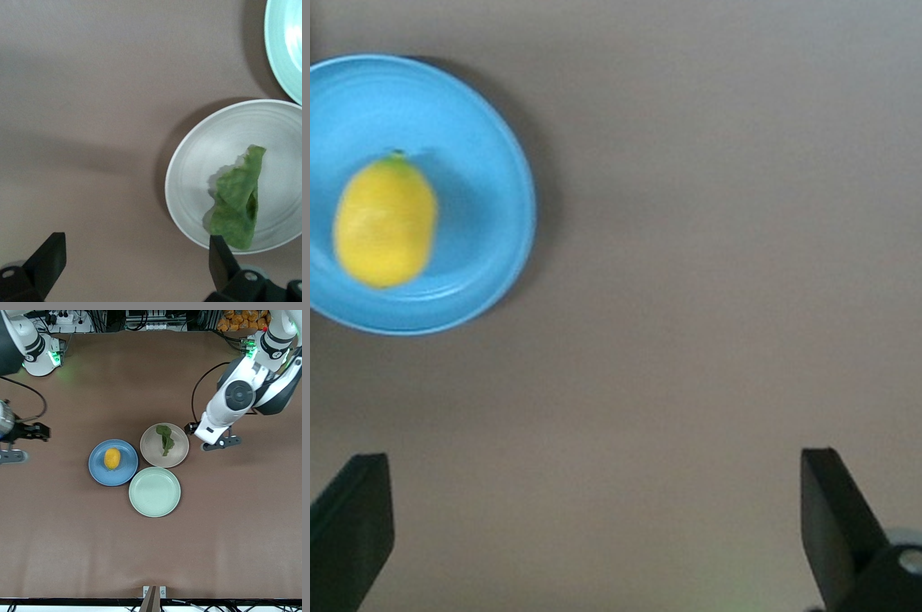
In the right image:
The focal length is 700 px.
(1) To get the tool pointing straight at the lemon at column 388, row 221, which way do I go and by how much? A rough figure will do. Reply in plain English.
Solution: For the TCP to aim directly at the lemon at column 388, row 221, the required in-plane correction is 15 centimetres to the left and 2 centimetres up.
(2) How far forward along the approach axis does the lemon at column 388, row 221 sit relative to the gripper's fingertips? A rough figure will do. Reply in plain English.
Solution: Along the gripper's pointing direction, the lemon at column 388, row 221 lies ahead of the fingertips by 27 centimetres.
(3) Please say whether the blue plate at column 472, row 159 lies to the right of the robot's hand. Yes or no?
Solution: No.
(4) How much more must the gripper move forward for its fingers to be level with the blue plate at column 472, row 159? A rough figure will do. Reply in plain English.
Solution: Along where the gripper points, the separation between its tips and the blue plate at column 472, row 159 is 32 centimetres.
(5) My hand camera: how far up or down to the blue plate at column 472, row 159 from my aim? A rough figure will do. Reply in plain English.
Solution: According to the wrist camera, the blue plate at column 472, row 159 sits relative to the claw's center line at 6 centimetres up.
